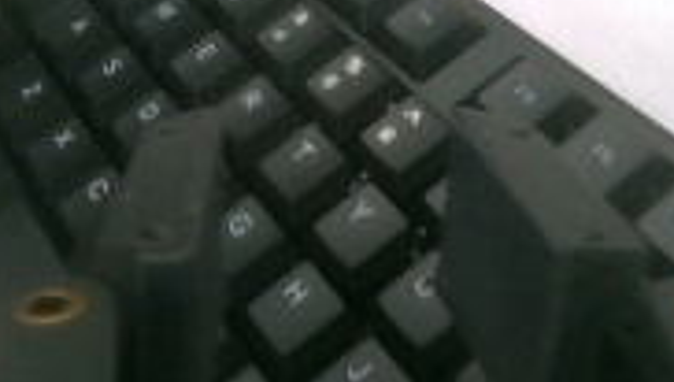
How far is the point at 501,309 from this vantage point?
88 mm

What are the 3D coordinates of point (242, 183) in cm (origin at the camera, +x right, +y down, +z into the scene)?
(-2.0, -0.2, 16.4)

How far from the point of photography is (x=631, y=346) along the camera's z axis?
0.07m

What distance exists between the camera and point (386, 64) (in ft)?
0.57

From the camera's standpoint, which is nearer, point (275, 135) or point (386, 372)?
point (386, 372)

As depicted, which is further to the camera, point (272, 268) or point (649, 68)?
point (649, 68)

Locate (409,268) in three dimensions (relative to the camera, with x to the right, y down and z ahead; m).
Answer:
(0.012, 0.013, 0.146)

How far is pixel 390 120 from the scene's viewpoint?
162 millimetres

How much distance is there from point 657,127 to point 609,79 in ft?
0.12

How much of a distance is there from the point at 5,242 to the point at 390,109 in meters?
0.09

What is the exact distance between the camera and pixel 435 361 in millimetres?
138

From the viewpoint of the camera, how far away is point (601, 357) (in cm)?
7.8

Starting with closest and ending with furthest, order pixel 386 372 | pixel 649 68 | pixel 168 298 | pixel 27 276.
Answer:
pixel 168 298 < pixel 386 372 < pixel 27 276 < pixel 649 68

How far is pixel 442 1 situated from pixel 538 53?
0.078 feet

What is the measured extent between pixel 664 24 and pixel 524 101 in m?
0.06

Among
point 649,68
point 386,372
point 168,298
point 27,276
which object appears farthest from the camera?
point 649,68

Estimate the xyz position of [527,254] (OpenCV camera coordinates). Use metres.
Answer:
(0.018, 0.006, 0.080)

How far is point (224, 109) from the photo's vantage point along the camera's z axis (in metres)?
0.17

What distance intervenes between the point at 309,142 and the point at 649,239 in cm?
6.4

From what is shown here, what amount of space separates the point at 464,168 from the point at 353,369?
0.05 meters

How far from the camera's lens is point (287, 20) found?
0.593 ft

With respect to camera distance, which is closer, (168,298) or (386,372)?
(168,298)

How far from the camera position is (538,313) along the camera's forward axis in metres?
0.08
